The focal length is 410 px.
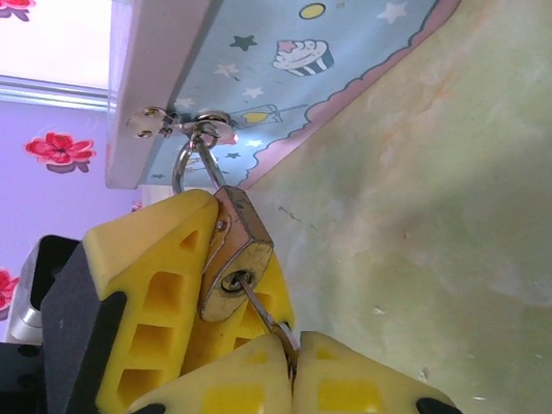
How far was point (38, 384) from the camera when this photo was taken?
126mm

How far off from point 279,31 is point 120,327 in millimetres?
83

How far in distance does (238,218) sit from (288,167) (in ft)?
0.273

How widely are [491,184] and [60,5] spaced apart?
29.16 inches

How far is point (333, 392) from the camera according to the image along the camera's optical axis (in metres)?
0.072

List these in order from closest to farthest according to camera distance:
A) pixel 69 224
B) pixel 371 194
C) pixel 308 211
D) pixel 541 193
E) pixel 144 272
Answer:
pixel 541 193, pixel 144 272, pixel 371 194, pixel 308 211, pixel 69 224

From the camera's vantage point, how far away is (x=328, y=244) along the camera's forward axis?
15.3 cm

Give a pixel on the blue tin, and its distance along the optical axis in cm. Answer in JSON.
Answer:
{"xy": [291, 43], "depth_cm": 10.8}

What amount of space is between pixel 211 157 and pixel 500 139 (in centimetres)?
8.7

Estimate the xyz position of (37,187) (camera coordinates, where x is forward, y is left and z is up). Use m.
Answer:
(0.735, 0.432, 0.036)

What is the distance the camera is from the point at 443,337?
10.2cm

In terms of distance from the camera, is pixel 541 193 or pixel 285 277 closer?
pixel 541 193

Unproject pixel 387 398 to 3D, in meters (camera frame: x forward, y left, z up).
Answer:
(0.065, -0.018, -0.031)

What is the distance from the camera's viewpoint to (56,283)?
0.412ft

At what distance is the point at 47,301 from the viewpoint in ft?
0.418

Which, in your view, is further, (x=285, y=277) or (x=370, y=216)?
(x=285, y=277)

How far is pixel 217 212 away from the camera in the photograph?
112 mm

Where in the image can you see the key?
(263, 310)

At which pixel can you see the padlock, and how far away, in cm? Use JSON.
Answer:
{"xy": [230, 260], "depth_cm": 10.2}

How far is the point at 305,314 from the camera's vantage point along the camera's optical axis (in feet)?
0.550
